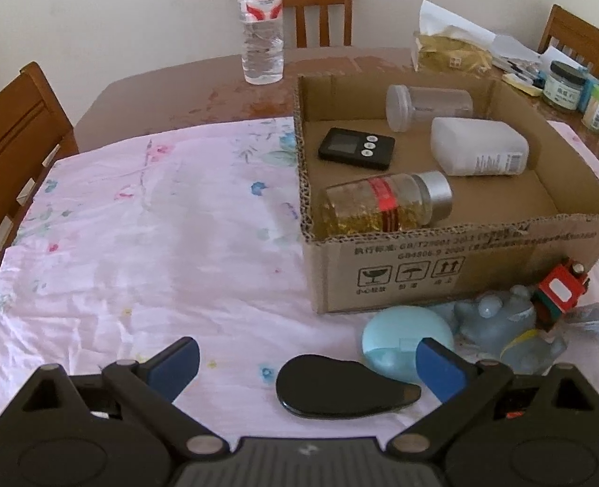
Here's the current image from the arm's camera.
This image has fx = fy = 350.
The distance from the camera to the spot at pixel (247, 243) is 281 millimetres.
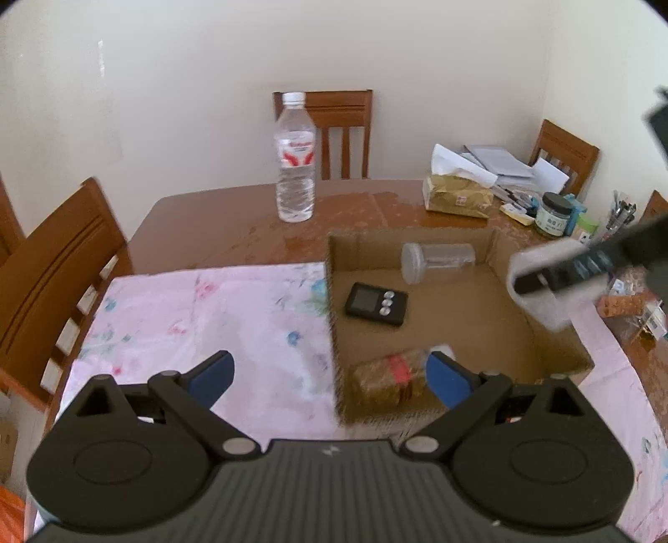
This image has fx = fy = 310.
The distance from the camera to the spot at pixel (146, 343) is 326 millimetres.
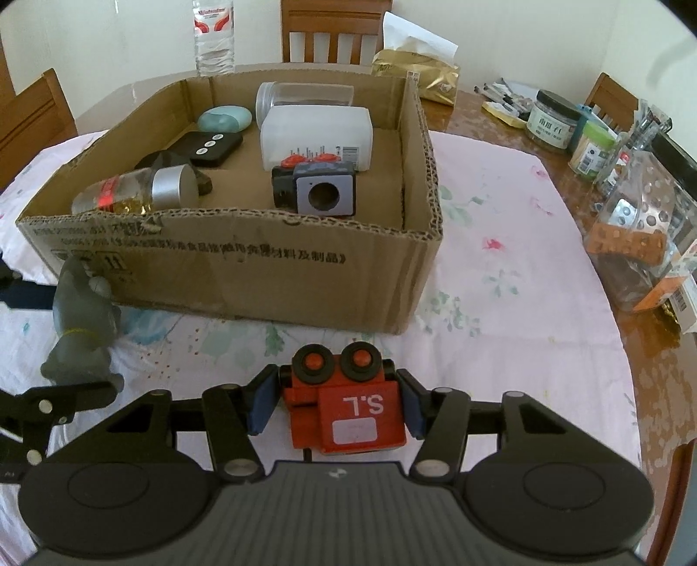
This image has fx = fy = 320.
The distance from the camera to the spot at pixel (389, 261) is 125 millimetres.
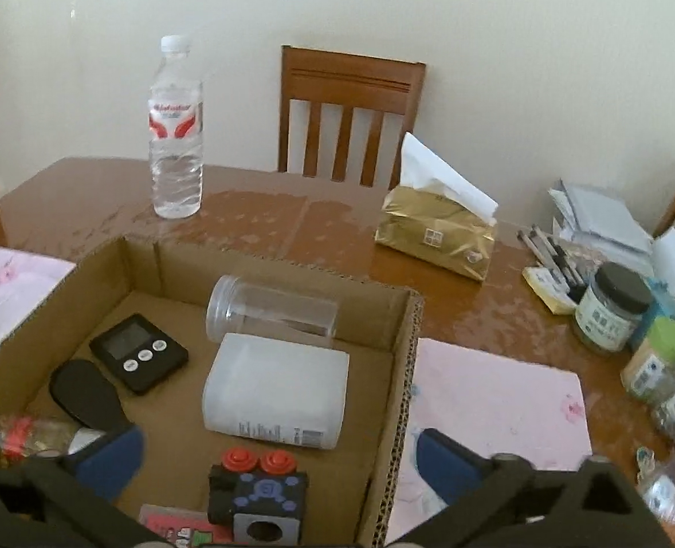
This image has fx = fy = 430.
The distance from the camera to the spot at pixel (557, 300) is 432 millimetres.
